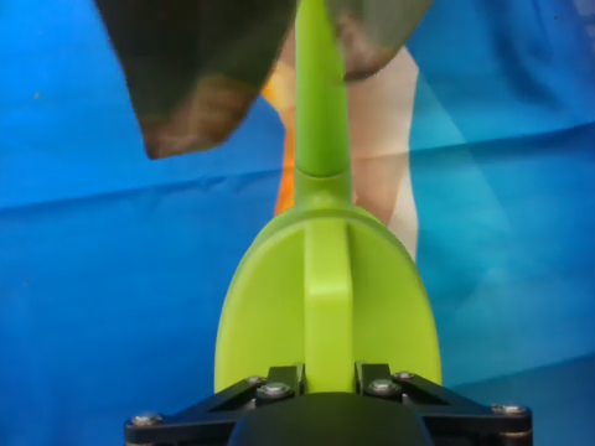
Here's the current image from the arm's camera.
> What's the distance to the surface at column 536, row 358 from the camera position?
52.4 centimetres.
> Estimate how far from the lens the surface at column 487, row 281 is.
52.4 centimetres.
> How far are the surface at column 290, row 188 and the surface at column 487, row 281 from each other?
20.7 centimetres.
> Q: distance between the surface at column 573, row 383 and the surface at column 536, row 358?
4.4 centimetres.
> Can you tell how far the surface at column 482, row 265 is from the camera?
52.4 centimetres.
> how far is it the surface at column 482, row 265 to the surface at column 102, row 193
35.4 centimetres.
